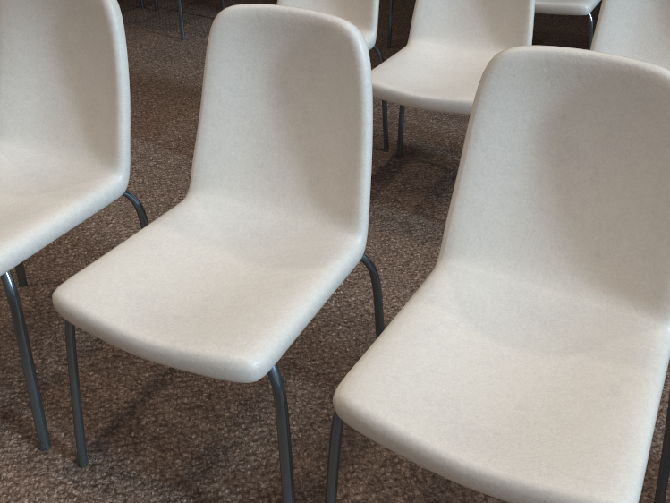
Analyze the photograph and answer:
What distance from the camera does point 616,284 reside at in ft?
4.57

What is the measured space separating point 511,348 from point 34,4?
4.41ft

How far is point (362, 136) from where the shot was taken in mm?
1523

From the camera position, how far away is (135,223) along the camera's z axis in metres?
2.58

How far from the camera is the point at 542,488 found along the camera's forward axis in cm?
109

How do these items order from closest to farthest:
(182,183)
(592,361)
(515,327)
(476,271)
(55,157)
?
1. (592,361)
2. (515,327)
3. (476,271)
4. (55,157)
5. (182,183)

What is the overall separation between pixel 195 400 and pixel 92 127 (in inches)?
27.0

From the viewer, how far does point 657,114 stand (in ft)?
4.12

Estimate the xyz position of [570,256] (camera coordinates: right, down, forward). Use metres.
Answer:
(0.43, 0.01, 1.43)

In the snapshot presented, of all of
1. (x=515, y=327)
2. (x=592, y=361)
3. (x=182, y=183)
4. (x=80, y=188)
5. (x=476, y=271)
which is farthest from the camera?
(x=182, y=183)

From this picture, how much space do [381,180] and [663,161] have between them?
62.5 inches

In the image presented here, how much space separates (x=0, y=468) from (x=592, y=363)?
4.03 feet

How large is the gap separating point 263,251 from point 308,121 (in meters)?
0.28

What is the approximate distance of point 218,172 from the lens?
1721 mm

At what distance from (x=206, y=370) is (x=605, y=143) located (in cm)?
78

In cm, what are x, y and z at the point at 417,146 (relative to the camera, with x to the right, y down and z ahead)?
(32, -41, 305)

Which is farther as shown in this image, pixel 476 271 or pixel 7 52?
pixel 7 52

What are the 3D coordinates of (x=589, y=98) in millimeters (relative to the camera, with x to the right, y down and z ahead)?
(441, -261, 1319)

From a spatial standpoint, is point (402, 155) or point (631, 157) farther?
point (402, 155)

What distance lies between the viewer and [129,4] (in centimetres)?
485

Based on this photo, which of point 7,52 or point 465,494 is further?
point 7,52

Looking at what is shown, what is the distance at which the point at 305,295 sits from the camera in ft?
4.71

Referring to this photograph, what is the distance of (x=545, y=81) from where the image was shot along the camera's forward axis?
4.39ft
